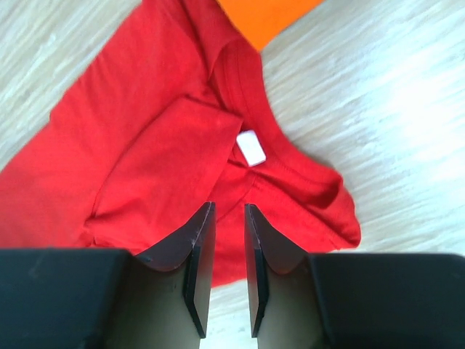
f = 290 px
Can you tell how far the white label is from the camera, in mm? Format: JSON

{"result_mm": 222}

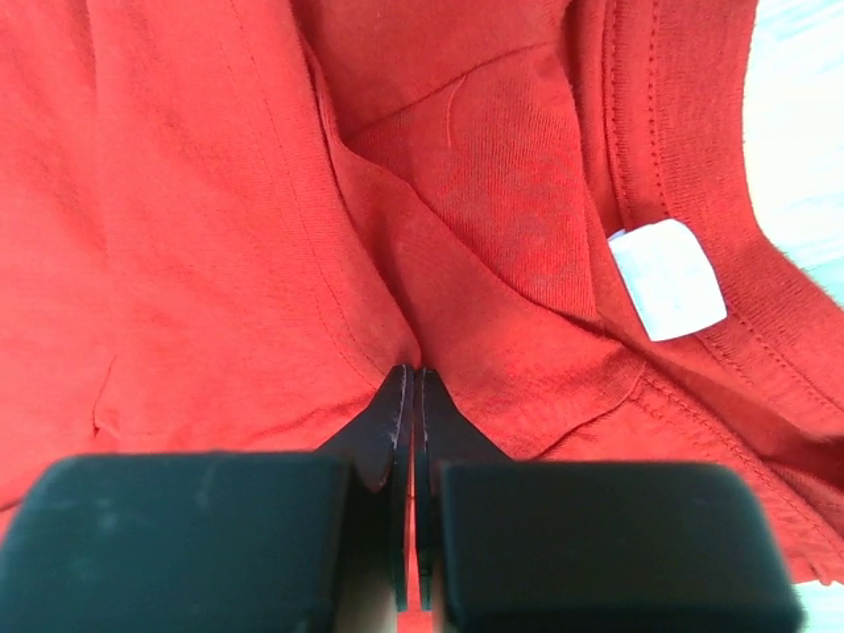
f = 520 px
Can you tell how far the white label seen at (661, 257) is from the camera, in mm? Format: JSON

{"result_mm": 113}

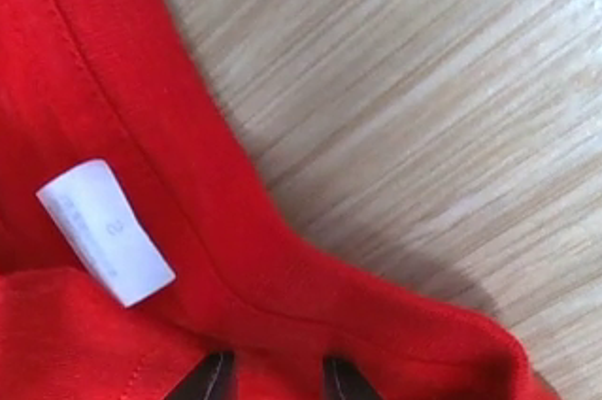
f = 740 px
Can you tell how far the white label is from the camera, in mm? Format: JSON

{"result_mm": 130}

